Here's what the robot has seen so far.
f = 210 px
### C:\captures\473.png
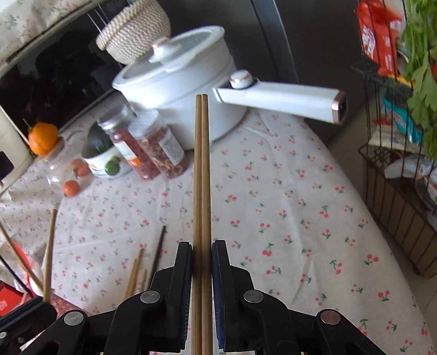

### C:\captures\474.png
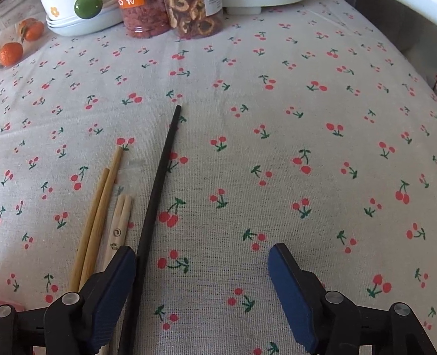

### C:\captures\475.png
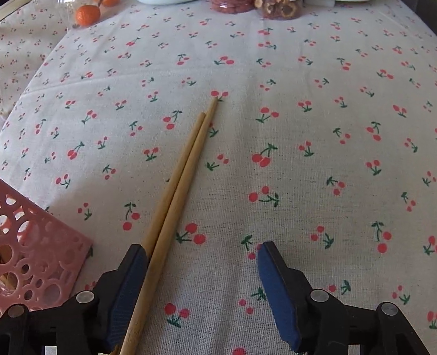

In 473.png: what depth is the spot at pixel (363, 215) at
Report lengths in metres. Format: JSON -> {"estimate_m": 0.260}
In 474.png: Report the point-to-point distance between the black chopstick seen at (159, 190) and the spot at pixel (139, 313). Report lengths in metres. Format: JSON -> {"estimate_m": 0.070}
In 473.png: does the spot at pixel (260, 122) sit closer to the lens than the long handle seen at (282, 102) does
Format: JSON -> {"estimate": false}
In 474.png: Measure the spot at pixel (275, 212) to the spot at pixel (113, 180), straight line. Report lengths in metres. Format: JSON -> {"estimate_m": 0.099}
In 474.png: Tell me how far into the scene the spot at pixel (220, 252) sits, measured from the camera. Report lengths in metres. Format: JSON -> {"estimate_m": 0.121}
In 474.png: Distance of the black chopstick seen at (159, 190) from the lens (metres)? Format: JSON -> {"estimate_m": 0.139}
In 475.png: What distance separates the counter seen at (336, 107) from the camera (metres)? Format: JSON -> {"estimate_m": 0.161}
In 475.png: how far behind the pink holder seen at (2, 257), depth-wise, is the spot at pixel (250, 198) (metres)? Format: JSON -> {"estimate_m": 0.064}
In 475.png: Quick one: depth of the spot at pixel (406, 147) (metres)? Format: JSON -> {"estimate_m": 0.137}
